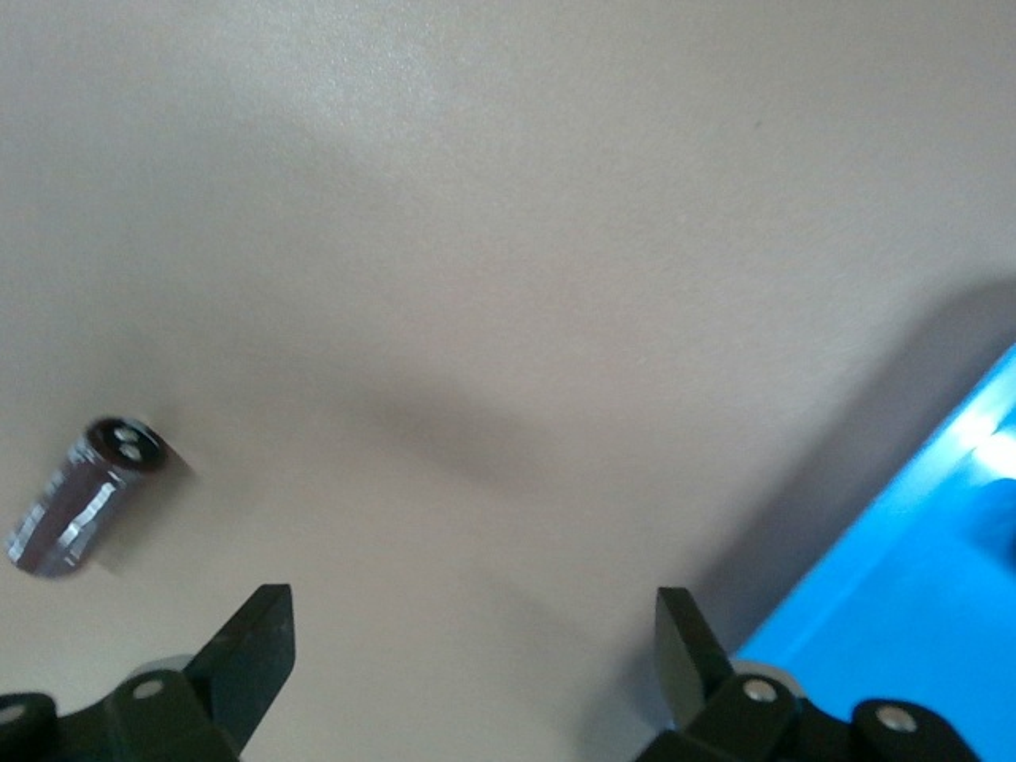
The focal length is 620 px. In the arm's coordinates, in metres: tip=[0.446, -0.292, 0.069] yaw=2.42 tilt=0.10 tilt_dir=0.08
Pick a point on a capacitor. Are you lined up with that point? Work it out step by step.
Capacitor: pixel (88, 492)
Spot straight below the gripper: (500, 514)
Error right in the image ≈ -0.151 m
Error up in the image ≈ 0.017 m
Image right, in the arm's axes = (cos(yaw), sin(yaw)) = (cos(2.42), sin(2.42)) = (-0.751, 0.661)
Image up, in the arm's axes = (-sin(yaw), cos(yaw)) = (-0.661, -0.751)
Move = error right × image right + error up × image up = -0.151 × (-0.751, 0.661) + 0.017 × (-0.661, -0.751) = (0.102, -0.113) m
Target = tip + move = (0.446, -0.292) + (0.102, -0.113) = (0.548, -0.405) m
Distance to move = √(0.102² + (-0.113)²) = 0.152 m
Lined up (within 0.02 m)? 0.152 ≥ 0.02, so no
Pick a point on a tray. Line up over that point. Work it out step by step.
Tray: pixel (937, 540)
Spot straight below the gripper: (500, 514)
Error right in the image ≈ 0.165 m
Error up in the image ≈ -0.009 m
Image right, in the arm's axes = (cos(yaw), sin(yaw)) = (cos(2.42), sin(2.42)) = (-0.751, 0.661)
Image up, in the arm's axes = (-sin(yaw), cos(yaw)) = (-0.661, -0.751)
Move = error right × image right + error up × image up = 0.165 × (-0.751, 0.661) + (-0.009) × (-0.661, -0.751) = (-0.118, 0.116) m
Target = tip + move = (0.446, -0.292) + (-0.118, 0.116) = (0.328, -0.176) m
Distance to move = √((-0.118)² + 0.116²) = 0.165 m
Lined up to begin with (within 0.02 m)? 0.165 ≥ 0.02, so no
